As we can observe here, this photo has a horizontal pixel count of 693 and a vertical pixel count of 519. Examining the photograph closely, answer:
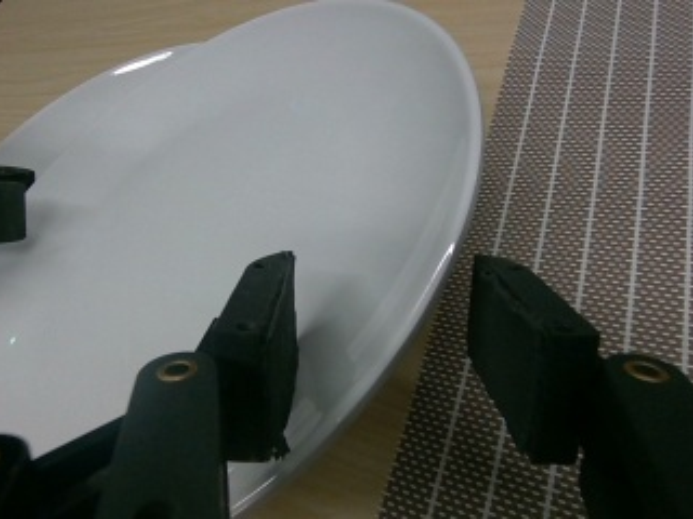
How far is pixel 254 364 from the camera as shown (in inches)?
2.74

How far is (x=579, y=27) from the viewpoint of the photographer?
0.19 metres

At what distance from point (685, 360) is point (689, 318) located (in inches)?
0.46

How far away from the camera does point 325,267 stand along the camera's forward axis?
0.434 feet

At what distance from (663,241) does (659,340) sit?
31 mm

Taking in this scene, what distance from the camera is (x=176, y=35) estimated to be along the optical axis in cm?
30.0

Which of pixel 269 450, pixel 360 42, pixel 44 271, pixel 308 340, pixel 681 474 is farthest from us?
pixel 44 271

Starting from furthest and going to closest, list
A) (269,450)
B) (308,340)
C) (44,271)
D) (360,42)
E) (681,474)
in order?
(44,271) > (360,42) > (308,340) > (269,450) > (681,474)

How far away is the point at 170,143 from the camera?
7.92 inches

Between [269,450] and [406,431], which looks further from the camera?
[406,431]

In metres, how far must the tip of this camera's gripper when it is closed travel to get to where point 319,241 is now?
0.04

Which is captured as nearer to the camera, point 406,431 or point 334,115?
point 406,431

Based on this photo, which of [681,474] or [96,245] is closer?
[681,474]

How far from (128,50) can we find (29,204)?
0.506 feet

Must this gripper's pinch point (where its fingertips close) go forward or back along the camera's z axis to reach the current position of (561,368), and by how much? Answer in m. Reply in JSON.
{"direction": "back", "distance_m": 0.044}

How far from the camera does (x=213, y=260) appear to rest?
0.540 feet

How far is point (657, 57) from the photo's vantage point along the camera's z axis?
172 mm

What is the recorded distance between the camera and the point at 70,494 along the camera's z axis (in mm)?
61

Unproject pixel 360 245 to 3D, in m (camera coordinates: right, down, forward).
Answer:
(0.004, -0.004, 0.129)

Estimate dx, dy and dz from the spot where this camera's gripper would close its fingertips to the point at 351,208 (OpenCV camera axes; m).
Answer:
(-0.007, -0.022, 0.027)

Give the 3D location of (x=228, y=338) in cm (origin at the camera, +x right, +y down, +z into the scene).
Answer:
(-1.8, 1.2, 7.0)

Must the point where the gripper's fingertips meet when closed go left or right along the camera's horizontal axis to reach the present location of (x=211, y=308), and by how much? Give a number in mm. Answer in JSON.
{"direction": "left", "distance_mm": 51}

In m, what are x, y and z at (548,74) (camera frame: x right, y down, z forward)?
(0.079, -0.072, 0.183)

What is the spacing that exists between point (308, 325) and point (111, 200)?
12.5cm

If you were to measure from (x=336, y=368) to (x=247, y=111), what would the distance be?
0.415 ft

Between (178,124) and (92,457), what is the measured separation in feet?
0.55

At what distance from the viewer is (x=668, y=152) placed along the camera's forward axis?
0.493 feet
